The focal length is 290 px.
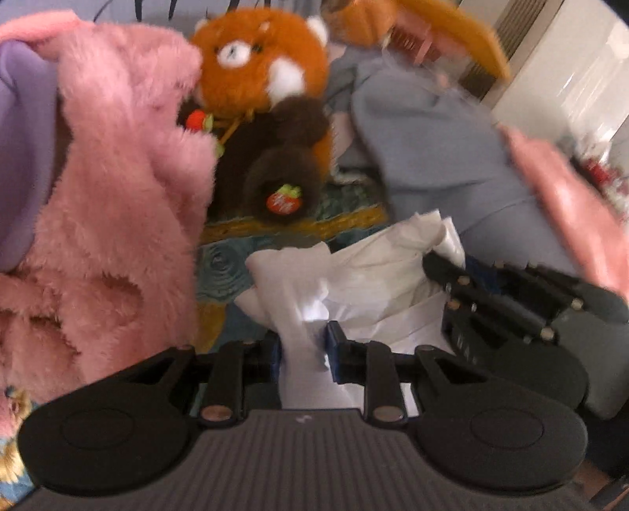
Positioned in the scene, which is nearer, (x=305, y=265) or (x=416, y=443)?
(x=416, y=443)

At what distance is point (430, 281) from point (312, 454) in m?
0.14

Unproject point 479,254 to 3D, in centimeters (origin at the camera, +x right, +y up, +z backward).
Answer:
(15.5, 0.2, -22.0)

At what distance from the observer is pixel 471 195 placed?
0.22 metres

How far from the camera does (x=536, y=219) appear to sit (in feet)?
0.64

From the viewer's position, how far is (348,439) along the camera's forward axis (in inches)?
2.07

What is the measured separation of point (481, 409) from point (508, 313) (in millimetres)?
73

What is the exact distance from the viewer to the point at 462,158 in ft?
0.72

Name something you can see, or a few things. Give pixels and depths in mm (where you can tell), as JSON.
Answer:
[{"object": "crumpled white garment", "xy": [354, 275], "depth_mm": 157}, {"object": "patterned bedcover", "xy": [235, 251], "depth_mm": 263}, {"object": "grey-blue garment", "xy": [432, 137], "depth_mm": 233}, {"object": "fluffy pink garment", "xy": [117, 196]}]

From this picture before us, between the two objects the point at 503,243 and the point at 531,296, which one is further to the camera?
the point at 503,243

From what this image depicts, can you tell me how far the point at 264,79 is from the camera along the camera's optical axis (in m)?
0.20

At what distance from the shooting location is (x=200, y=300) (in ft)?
0.73

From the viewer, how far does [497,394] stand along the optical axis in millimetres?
58

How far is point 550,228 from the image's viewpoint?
190mm

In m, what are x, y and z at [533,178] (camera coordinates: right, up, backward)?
(0.223, 0.075, -0.208)

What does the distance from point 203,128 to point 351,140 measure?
0.506ft

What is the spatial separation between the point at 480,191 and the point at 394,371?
20.7 centimetres

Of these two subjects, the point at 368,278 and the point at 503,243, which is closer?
the point at 368,278
